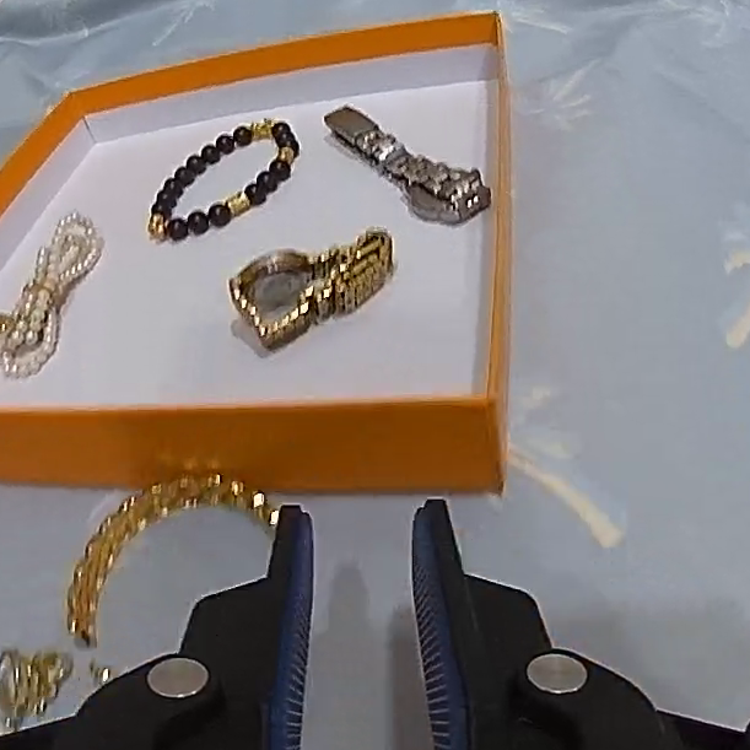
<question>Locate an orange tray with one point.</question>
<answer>(171, 438)</answer>
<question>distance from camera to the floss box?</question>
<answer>not found</answer>
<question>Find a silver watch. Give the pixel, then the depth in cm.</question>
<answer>(413, 165), 25.5 cm</answer>
